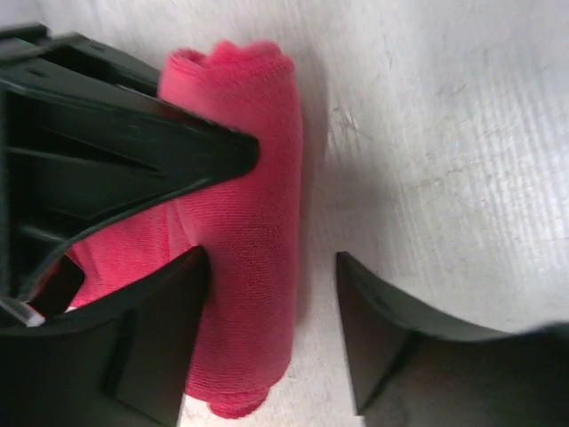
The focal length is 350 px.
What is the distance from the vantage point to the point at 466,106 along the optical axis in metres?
0.141

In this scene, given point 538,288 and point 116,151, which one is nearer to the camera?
point 116,151

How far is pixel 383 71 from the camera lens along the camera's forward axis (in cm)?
14.7

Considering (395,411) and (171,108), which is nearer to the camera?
(395,411)

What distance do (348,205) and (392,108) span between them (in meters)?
0.047

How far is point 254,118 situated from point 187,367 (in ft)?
0.301

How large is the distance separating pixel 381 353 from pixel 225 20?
158 mm

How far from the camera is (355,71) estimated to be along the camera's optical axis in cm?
15.1

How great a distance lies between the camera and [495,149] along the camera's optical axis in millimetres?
141

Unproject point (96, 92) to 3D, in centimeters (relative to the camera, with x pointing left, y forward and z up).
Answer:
(6.1, 11.4, 4.1)

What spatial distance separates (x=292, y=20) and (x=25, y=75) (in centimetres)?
10.6

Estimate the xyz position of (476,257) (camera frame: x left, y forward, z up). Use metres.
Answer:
(-0.085, 0.153, -0.018)

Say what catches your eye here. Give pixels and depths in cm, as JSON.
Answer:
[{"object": "hot pink towel", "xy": [253, 223], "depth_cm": 13.9}]

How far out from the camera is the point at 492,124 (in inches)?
5.48

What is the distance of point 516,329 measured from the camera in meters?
0.154

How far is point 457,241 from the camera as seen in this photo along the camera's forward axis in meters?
0.154

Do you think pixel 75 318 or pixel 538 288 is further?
pixel 538 288

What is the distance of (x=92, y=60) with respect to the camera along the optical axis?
0.446 ft
